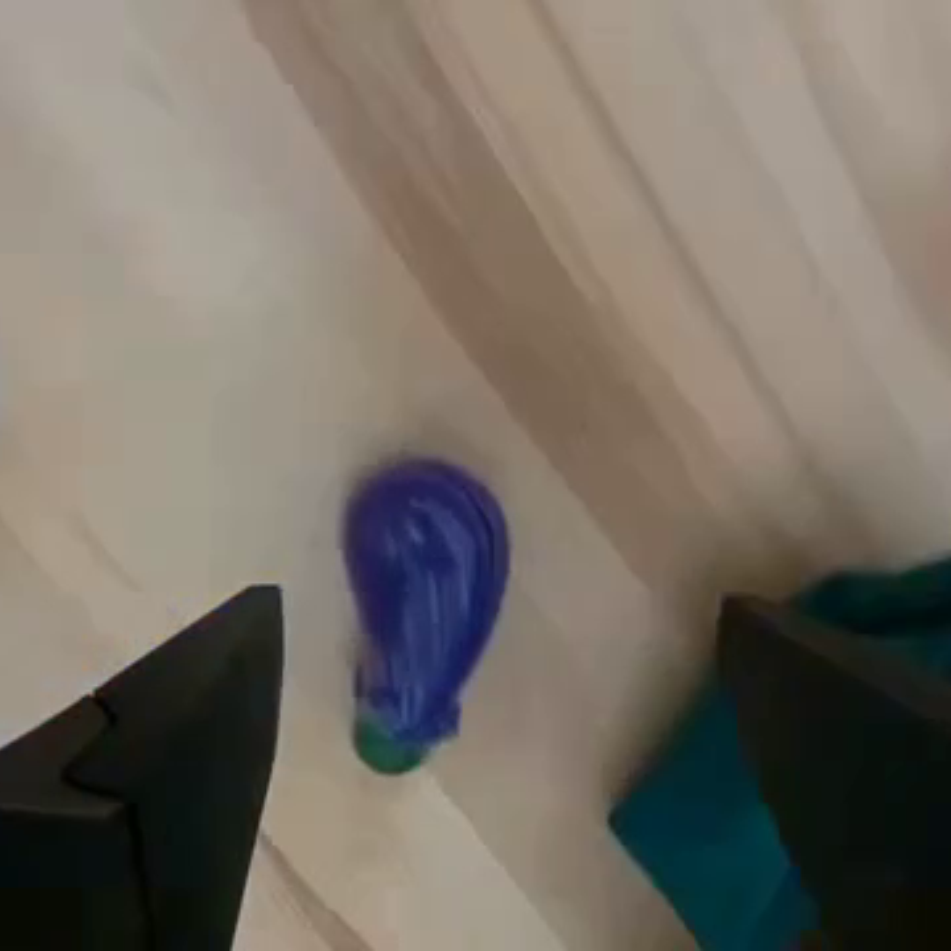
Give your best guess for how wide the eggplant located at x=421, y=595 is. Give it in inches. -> roughly 1.2 inches
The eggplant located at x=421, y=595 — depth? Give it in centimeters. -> The eggplant located at x=421, y=595 sits about 17.8 centimeters away.
